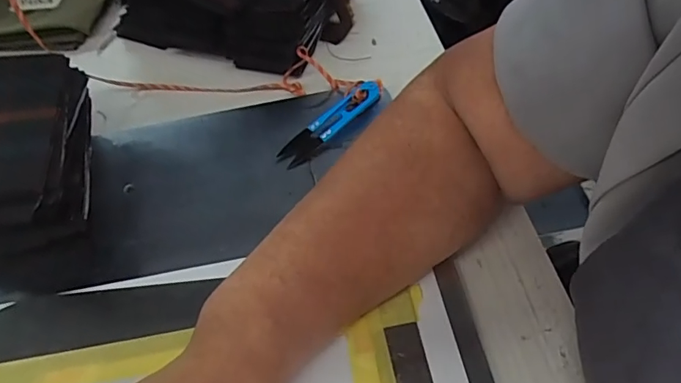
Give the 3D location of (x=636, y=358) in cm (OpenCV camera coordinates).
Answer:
(11.8, 6.7, 19.6)

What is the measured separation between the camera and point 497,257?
1.095 feet

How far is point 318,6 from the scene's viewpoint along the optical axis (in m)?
0.469

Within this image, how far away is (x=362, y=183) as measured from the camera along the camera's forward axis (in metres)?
0.292

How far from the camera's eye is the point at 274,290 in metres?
0.261

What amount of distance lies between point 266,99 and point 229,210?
0.423 ft

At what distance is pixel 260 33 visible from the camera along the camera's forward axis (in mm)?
431

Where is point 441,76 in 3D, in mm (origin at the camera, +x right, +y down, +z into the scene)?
(65, -74, 317)

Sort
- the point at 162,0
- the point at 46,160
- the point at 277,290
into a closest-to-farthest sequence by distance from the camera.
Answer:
the point at 277,290, the point at 46,160, the point at 162,0

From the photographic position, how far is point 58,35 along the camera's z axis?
1.678 ft

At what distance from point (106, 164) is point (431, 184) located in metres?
0.271

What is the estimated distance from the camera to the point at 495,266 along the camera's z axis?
1.082ft

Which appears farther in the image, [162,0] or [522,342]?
[162,0]

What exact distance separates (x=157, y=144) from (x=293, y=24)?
0.156 meters

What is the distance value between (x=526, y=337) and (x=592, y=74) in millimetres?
161

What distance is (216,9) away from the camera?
44.0 centimetres

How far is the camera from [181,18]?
1.554 ft

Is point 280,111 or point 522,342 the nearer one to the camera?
point 522,342

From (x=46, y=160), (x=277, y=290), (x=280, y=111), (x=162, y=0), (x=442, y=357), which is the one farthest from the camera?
(x=162, y=0)

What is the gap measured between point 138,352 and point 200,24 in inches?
11.80

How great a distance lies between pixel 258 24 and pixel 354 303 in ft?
0.895

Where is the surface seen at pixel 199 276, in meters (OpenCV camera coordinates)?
(-0.096, 0.058, 0.333)

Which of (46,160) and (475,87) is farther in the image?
(46,160)
